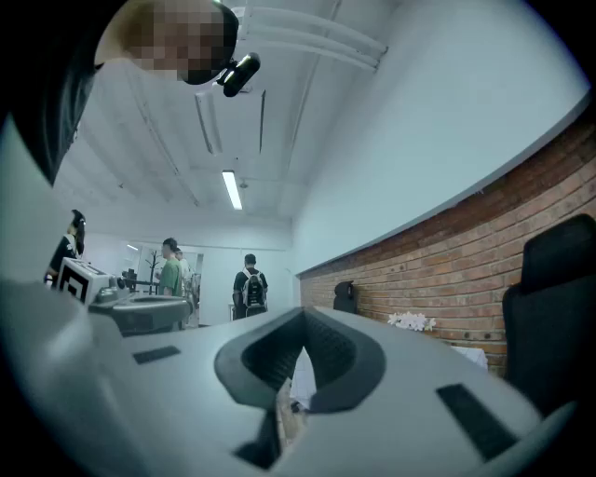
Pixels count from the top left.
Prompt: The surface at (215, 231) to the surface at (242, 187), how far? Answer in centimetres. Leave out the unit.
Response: 187

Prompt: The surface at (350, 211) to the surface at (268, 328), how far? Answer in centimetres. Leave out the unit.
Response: 133

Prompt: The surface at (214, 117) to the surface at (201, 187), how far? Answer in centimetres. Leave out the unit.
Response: 245

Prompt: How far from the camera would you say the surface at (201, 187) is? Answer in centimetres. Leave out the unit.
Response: 309

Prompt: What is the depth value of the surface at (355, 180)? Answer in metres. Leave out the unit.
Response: 1.20

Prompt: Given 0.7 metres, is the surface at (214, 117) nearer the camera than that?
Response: no

